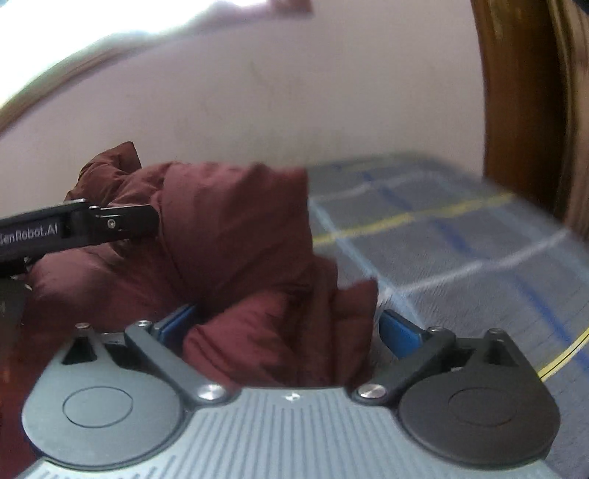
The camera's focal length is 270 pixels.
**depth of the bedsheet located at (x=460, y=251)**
0.238 m

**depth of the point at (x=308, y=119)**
0.577 m

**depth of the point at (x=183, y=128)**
0.529 m

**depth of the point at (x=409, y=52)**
0.522 m

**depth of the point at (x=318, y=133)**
0.596 m

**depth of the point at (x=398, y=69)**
0.544 m

